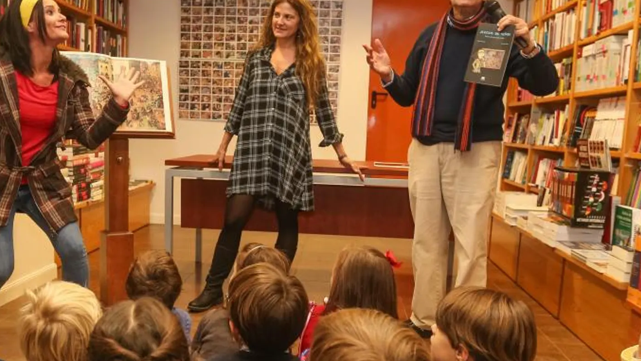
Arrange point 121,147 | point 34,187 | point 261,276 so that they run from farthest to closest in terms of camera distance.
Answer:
1. point 121,147
2. point 34,187
3. point 261,276

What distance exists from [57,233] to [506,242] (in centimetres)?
289

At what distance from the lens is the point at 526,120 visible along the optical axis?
455 cm

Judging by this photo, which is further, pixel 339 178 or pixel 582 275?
pixel 339 178

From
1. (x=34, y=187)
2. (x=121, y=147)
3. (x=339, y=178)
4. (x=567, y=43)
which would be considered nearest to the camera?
(x=34, y=187)

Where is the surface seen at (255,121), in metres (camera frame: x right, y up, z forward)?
(-0.31, 0.28, 2.65)

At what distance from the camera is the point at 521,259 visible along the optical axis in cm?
349

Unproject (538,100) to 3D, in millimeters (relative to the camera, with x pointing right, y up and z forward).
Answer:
(1673, 615, 4269)

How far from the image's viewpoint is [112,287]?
2475 mm

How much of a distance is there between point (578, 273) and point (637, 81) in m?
1.04

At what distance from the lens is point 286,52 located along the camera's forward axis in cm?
271

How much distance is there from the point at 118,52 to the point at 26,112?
10.9 feet

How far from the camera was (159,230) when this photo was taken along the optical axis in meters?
4.97

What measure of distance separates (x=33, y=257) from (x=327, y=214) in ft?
5.63

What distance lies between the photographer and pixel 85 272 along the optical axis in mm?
2150

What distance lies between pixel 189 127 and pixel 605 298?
392 centimetres

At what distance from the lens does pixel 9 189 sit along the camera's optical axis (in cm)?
195

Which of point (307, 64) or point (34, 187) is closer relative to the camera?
point (34, 187)

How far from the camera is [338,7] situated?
507 centimetres

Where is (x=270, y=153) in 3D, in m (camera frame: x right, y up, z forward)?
(-0.24, 0.13, 2.64)

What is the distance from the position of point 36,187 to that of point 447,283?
2.42 meters

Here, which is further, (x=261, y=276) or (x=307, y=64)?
(x=307, y=64)

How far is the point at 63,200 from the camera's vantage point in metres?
2.08
